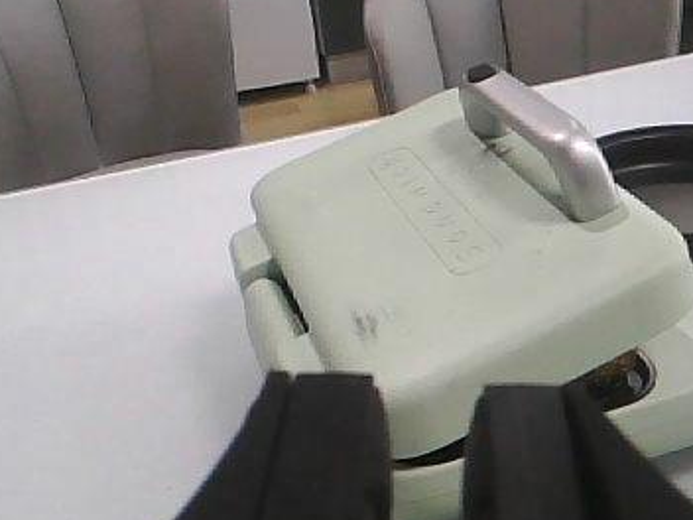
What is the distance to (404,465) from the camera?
1.345ft

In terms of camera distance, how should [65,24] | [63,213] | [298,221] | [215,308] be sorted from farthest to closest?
1. [65,24]
2. [63,213]
3. [215,308]
4. [298,221]

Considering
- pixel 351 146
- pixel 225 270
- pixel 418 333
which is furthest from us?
pixel 225 270

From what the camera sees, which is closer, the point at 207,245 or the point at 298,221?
the point at 298,221

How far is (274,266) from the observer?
0.532 m

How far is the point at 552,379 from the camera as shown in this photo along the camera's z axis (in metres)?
0.402

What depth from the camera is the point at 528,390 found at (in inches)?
4.36

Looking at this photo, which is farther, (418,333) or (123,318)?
(123,318)

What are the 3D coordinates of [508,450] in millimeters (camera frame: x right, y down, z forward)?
(17, 20, 100)

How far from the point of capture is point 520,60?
1468 millimetres

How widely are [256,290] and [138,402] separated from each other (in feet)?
0.371

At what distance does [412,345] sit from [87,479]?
21.3 cm

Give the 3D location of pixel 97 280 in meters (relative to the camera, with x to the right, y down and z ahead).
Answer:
(-0.180, 0.014, 0.725)

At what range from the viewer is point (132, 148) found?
1793 mm

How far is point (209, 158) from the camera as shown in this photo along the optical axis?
0.917 meters

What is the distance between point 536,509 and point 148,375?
0.532 meters

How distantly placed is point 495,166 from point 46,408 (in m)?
0.298

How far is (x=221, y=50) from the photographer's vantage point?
5.540ft

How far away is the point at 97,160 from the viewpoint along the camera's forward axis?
5.842ft

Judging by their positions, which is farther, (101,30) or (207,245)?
(101,30)

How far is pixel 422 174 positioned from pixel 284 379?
416 millimetres

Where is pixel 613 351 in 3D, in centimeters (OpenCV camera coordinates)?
(11.3, 3.9, 40.4)

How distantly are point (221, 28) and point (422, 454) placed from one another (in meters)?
1.376
